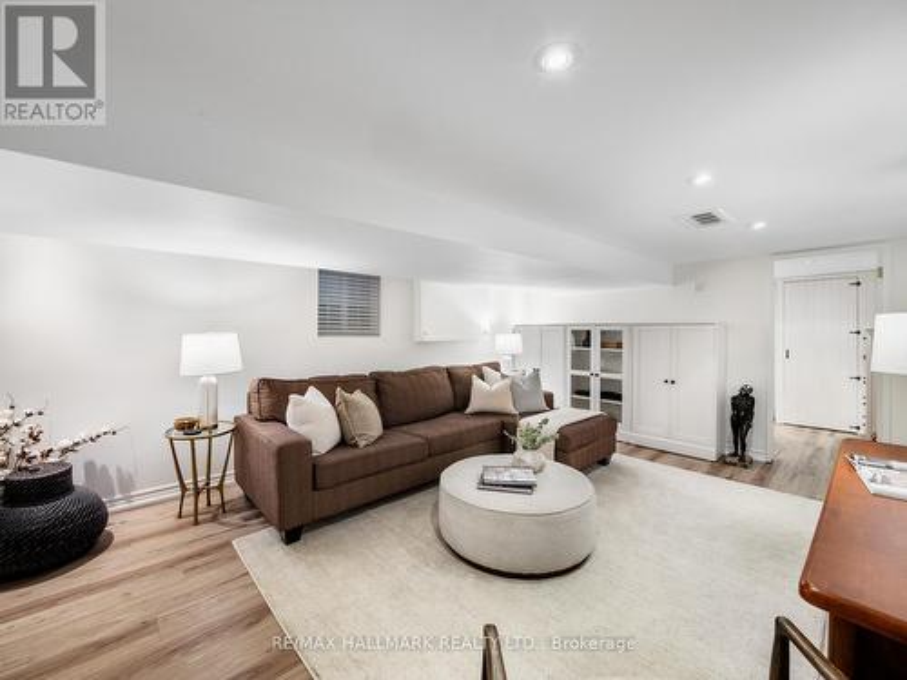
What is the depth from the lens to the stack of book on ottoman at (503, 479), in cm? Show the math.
Opposite edges: (479, 477), (536, 480)
True size across the view: about 35.3 cm
Size in the image = sqrt((536 - 479)^2 + (480 - 477)^2) = 57 px
Focal length: about 390 px
Depth = focal length * true size / size in the image = 390 * 35.3 / 57 = 241.5 cm
